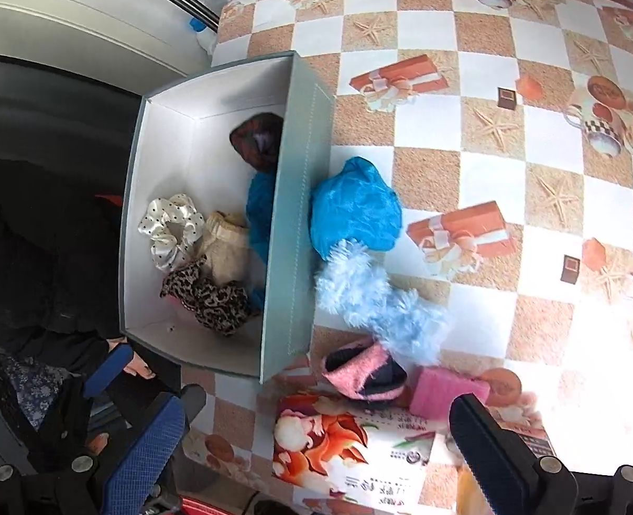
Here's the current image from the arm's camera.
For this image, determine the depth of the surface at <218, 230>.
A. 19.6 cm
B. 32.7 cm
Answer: B
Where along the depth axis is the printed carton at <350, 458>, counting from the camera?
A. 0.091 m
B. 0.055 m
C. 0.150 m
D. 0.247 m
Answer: D
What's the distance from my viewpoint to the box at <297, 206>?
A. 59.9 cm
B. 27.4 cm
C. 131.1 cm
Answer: B
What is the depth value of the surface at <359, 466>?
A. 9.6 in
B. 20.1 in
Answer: A
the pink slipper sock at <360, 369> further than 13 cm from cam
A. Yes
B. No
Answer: A
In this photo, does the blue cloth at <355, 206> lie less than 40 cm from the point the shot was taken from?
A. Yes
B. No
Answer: A
